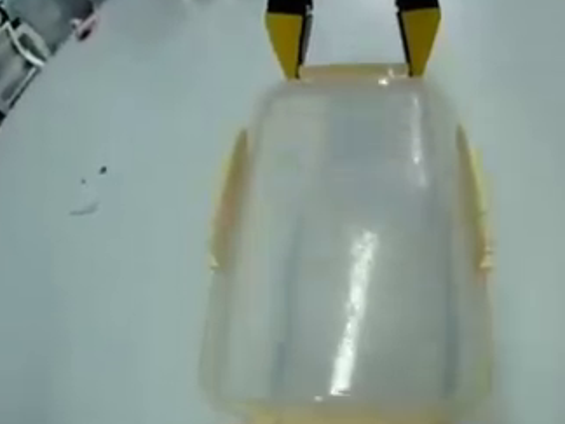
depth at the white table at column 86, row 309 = 0.296m.
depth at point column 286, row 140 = 0.250m.
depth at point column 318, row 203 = 0.222m.
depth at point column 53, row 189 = 0.424m.
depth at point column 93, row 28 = 0.810m.
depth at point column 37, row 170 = 0.476m.
